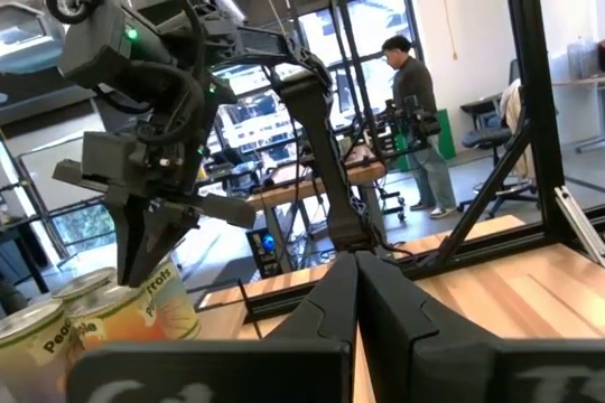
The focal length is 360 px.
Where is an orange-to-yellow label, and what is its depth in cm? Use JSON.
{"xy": [165, 286], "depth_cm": 39.3}
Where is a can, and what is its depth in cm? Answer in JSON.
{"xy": [30, 346], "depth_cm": 31.9}
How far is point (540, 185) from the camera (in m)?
0.65
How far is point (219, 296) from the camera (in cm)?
83.8
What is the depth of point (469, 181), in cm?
354.5
